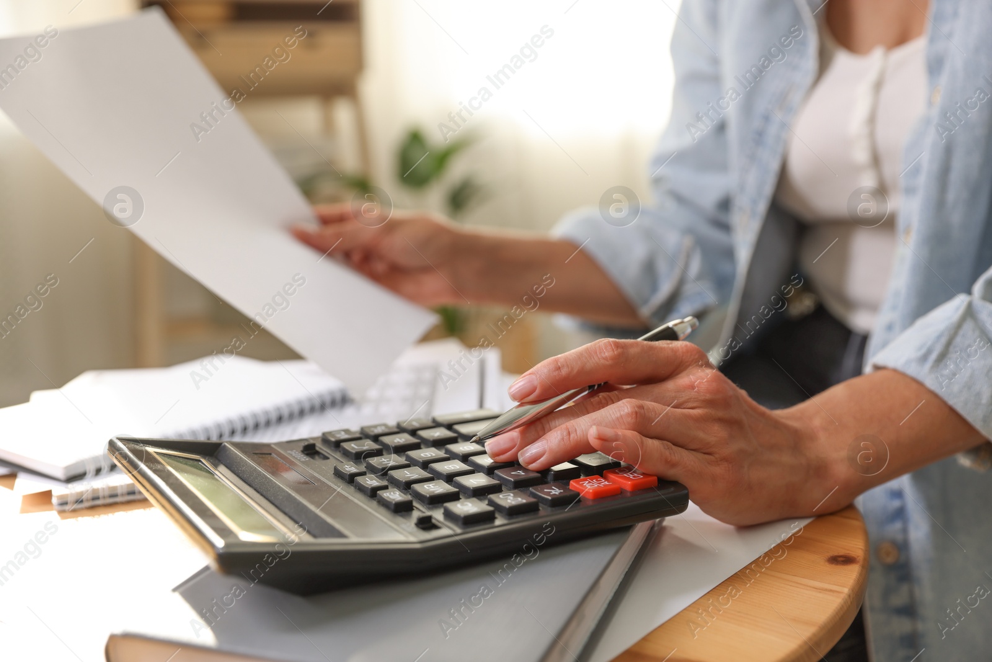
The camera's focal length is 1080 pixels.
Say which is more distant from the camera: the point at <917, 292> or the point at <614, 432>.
It's the point at <917, 292>.
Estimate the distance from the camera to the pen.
Close to 40.5 centimeters.
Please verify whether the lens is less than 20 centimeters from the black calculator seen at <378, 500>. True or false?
false
